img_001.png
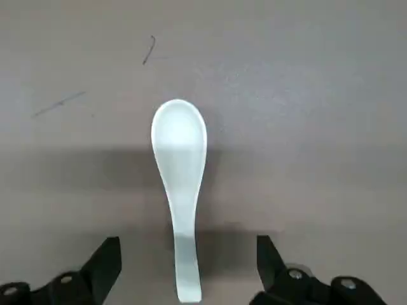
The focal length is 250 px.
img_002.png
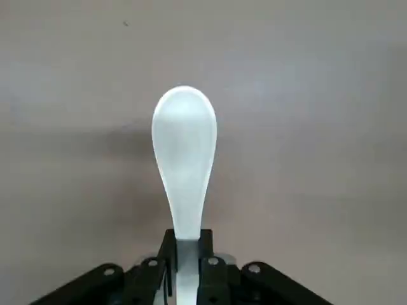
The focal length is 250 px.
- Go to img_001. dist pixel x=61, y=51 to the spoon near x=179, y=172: 12 centimetres
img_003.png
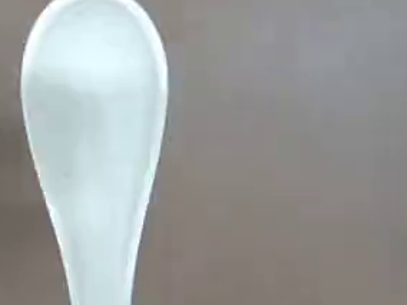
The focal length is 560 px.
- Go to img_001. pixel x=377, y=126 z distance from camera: 17 centimetres
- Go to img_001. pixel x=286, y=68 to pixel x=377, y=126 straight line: 8 centimetres
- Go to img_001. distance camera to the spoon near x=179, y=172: 16 centimetres
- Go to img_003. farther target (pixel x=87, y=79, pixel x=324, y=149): pixel x=324, y=149
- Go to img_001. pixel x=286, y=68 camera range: 17 centimetres
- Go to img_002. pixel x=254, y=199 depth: 30 centimetres
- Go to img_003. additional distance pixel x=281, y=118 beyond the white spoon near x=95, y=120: 36 centimetres
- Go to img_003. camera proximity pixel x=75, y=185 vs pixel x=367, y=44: pixel x=75, y=185
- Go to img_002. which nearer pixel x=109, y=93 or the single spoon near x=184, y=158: the single spoon near x=184, y=158
